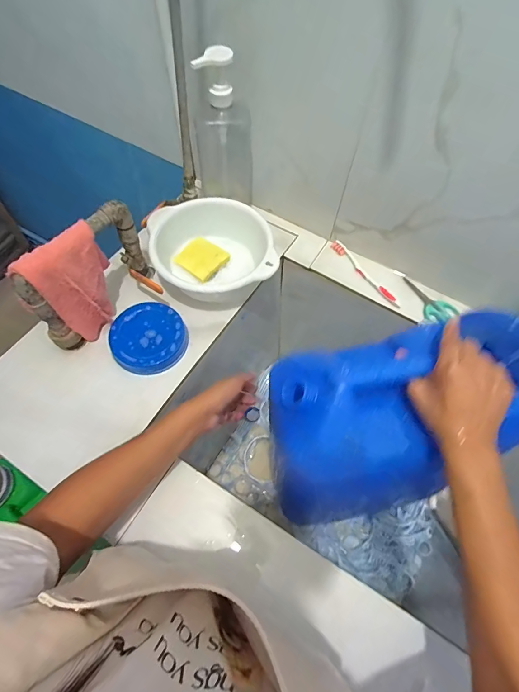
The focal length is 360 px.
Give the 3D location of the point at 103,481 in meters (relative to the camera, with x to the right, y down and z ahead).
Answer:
(-0.175, 0.153, 0.400)

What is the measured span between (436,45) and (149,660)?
2.049 ft

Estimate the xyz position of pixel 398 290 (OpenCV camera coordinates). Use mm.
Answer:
(262, -104, 668)

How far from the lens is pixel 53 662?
18.9 centimetres

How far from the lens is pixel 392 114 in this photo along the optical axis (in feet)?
1.58

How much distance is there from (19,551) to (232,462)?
657 millimetres

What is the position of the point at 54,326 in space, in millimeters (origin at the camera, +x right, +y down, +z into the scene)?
(-309, -29, 536)

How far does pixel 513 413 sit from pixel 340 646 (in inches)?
13.47

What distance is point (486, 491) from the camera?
33.6 cm

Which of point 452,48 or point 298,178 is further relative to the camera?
point 298,178

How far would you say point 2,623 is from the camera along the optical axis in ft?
0.62

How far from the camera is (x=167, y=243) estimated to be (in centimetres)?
62.1

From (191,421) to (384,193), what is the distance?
46.4 cm

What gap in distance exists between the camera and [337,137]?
54.8 cm

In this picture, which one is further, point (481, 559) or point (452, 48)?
point (452, 48)

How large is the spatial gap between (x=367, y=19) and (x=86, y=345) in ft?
1.95

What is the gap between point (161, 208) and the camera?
2.050 feet

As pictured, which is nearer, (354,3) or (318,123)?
(354,3)

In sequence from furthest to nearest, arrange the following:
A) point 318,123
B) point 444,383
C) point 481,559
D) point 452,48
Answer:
1. point 318,123
2. point 452,48
3. point 444,383
4. point 481,559

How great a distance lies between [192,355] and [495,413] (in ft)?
1.37

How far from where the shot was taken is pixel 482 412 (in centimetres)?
35.3

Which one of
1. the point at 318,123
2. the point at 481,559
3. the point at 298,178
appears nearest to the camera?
the point at 481,559

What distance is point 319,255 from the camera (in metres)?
0.69
